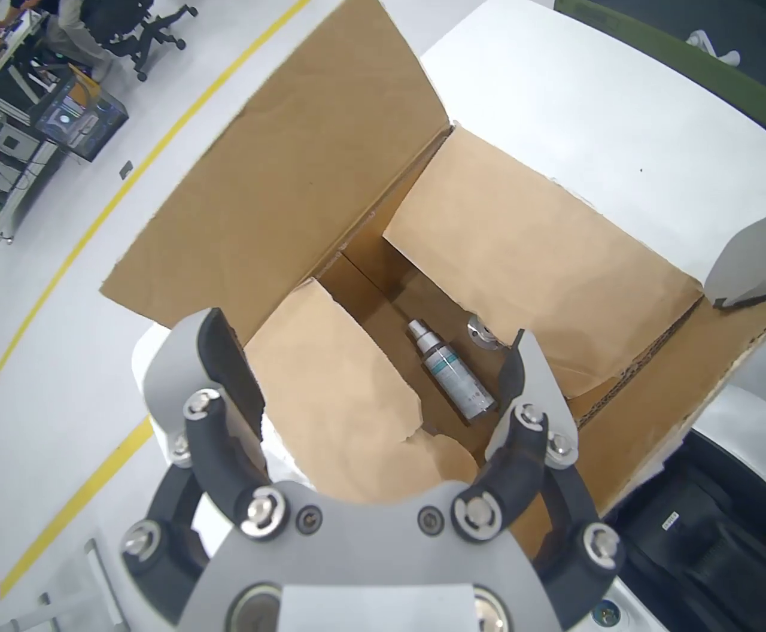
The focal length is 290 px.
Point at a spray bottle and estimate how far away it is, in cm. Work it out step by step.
Location: (453, 379)
Edge pixels: (411, 320), (483, 414)
Size in the image = √((483 - 411)² + (414 - 320)²) = 118 px
True size ≈ 13.7 cm
Depth = focal length × true size / size in the image = 290 × 13.7 / 118 = 33.7 cm
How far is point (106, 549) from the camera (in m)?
1.245
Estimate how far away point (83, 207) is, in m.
1.831
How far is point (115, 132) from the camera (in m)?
1.889
